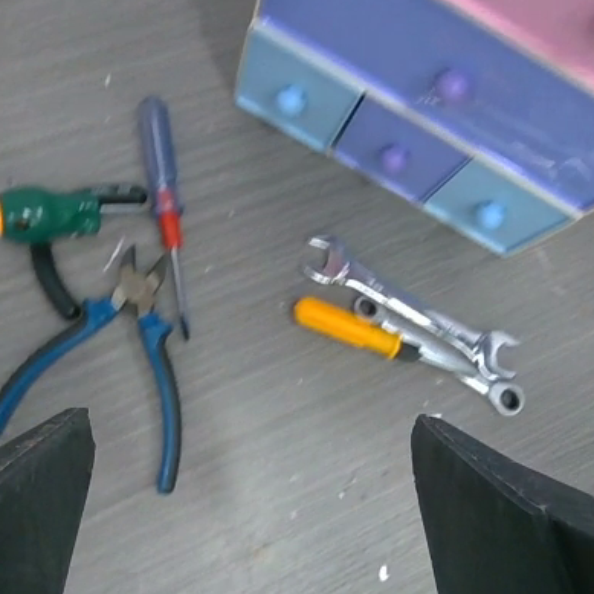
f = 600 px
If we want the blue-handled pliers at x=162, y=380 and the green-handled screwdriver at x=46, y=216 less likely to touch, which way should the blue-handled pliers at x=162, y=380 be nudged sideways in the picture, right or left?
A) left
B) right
B) right
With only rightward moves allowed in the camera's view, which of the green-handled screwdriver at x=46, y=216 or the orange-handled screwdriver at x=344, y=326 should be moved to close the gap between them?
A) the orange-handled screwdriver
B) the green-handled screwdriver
B) the green-handled screwdriver
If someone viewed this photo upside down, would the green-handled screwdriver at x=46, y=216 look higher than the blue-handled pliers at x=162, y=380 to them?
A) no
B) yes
A) no
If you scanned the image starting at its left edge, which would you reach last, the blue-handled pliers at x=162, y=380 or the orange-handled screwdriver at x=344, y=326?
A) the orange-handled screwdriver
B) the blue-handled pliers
A) the orange-handled screwdriver
